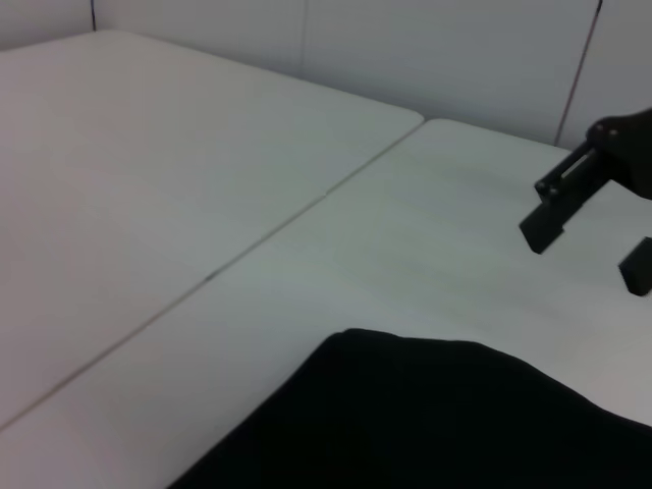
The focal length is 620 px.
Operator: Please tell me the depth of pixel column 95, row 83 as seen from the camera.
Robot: Its depth is about 32.0 inches.
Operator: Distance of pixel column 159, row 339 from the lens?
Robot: 16.5 inches or so.
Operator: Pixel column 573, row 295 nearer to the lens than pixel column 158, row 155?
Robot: Yes.
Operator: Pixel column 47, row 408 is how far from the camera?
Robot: Close to 14.3 inches.
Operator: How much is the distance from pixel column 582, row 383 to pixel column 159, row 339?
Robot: Close to 11.3 inches.
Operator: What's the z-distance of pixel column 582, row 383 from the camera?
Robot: Estimated at 16.7 inches.
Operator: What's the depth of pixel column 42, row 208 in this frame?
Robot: Depth: 21.4 inches.
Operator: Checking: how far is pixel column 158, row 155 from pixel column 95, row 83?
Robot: Just about 9.1 inches.
